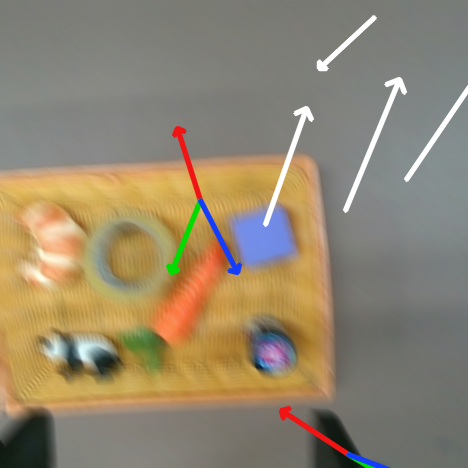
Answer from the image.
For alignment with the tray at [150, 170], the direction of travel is left.
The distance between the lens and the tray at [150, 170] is 505 mm.
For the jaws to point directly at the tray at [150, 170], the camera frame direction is up.
